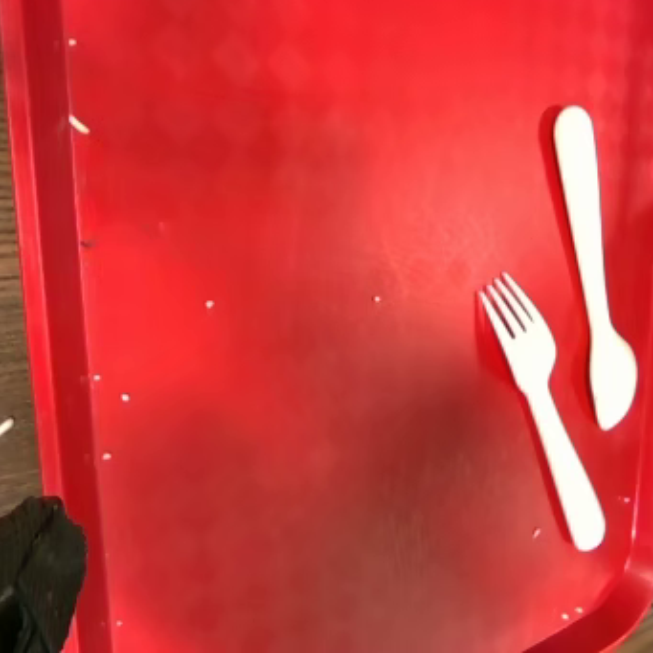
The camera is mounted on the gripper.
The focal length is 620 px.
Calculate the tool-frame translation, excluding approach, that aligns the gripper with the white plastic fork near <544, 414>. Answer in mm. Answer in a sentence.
Go 75 mm to the right and 94 mm down.
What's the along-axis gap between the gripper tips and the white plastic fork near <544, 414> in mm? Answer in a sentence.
It's 161 mm.
